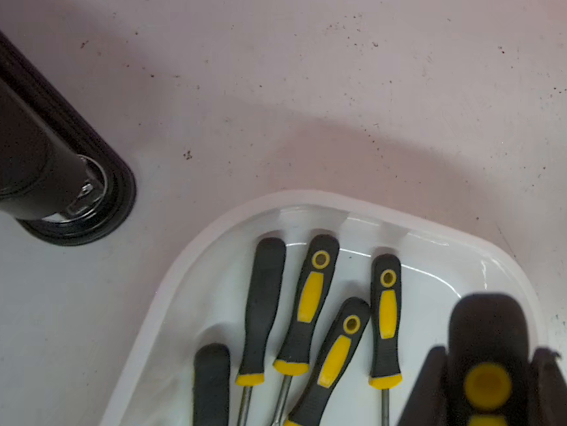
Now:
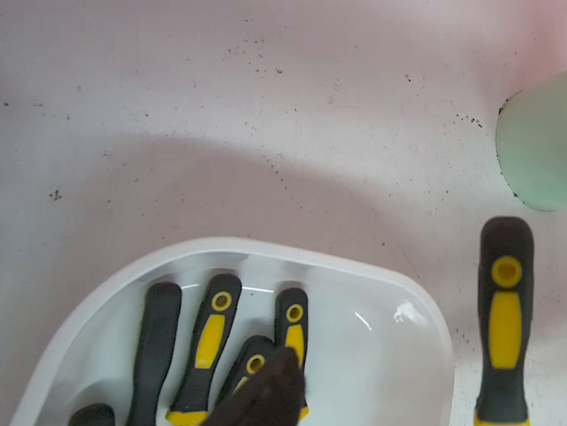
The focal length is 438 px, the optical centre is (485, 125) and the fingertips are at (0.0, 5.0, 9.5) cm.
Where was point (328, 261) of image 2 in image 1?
[419, 223]
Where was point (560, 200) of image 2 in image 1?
out of view
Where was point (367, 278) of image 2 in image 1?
[458, 247]
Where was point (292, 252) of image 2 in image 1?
[383, 212]
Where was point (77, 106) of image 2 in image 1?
[205, 77]
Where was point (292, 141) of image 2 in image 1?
[388, 112]
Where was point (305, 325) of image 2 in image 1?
[398, 291]
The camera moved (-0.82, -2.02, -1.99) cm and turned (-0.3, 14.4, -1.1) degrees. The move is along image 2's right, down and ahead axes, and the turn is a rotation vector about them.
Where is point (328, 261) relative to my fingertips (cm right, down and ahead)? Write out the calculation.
Match in image 1: (419, 223)
Lens distortion: small, but non-square pixels can throw off triangulation
Estimated depth ≈ 20.3 cm
Right of the camera ≈ -7.3 cm
Down from the camera ≈ 5.9 cm
Offset = (right, down, depth) - fingertips = (-7.3, 5.9, 20.3) - (0.0, 5.0, 9.5) = (-7.3, 0.9, 10.8) cm
Between the fingers? no
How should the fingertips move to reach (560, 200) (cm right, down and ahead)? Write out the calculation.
Match in image 1: out of view, so can't triangulate
Estimated depth ≈ 34.6 cm
Right of the camera ≈ 6.0 cm
Down from the camera ≈ 5.6 cm
Offset = (right, down, depth) - fingertips = (6.0, 5.6, 34.6) - (0.0, 5.0, 9.5) = (6.0, 0.6, 25.1) cm
Between the fingers? no
